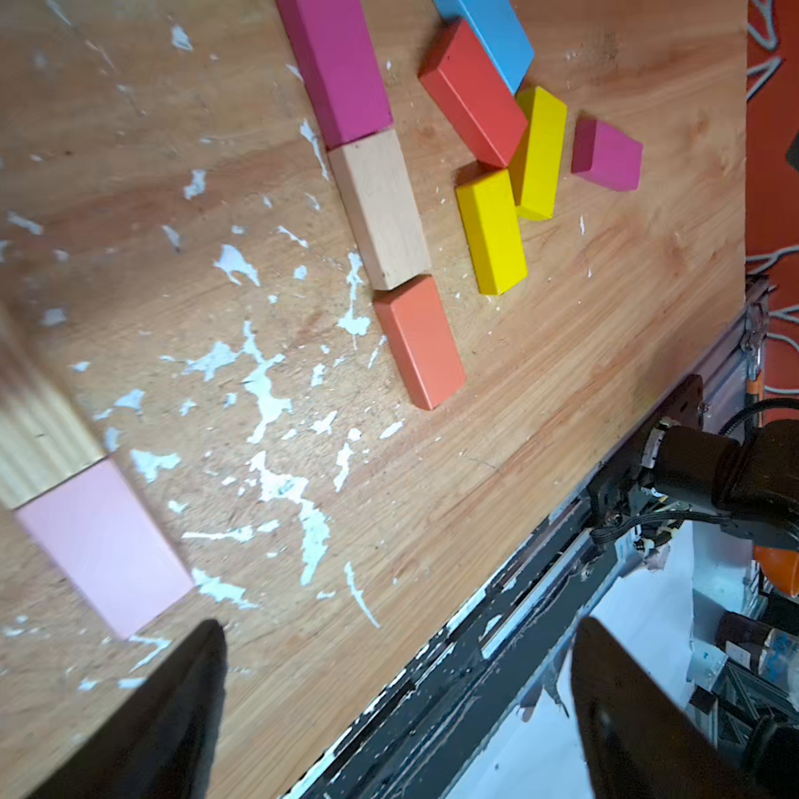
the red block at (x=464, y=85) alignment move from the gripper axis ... 3.2 cm right, 11.2 cm up
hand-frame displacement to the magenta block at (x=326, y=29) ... 2.7 cm left, 12.5 cm up, 15.0 cm forward
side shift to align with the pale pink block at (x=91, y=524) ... 10.4 cm left
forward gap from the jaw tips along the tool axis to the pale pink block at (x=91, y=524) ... 5.3 cm
